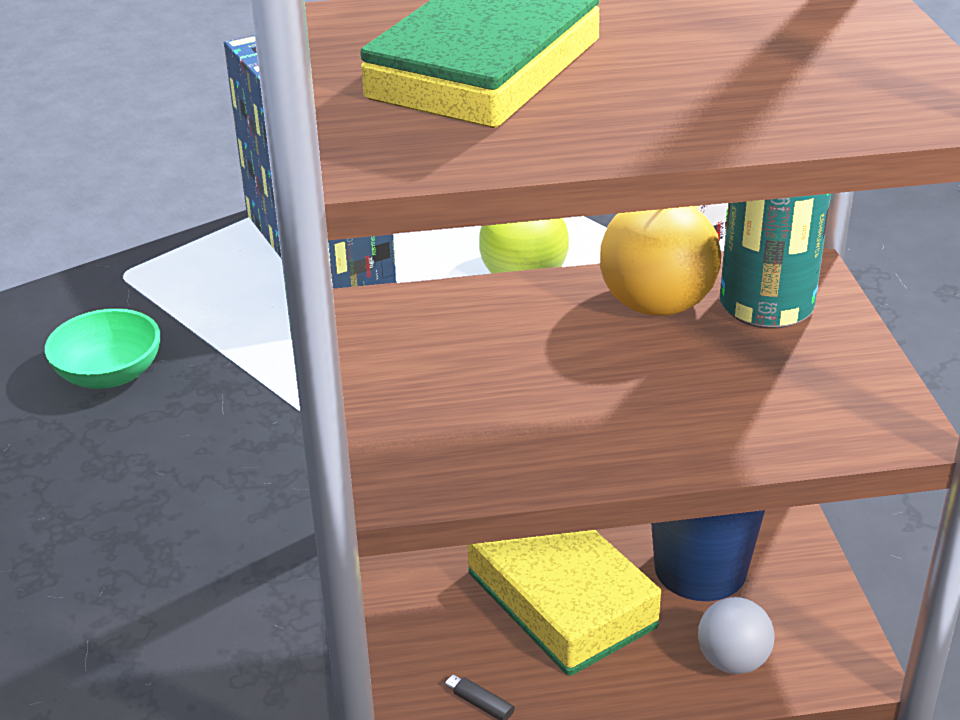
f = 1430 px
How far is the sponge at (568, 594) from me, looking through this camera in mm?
826 mm
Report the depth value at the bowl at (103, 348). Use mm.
1108 mm
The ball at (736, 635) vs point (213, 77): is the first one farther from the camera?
No
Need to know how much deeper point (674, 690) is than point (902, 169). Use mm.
217 mm
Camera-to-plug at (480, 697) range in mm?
797 mm
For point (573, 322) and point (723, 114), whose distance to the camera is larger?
Point (573, 322)
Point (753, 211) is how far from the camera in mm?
748 mm
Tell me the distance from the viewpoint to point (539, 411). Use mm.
734 mm
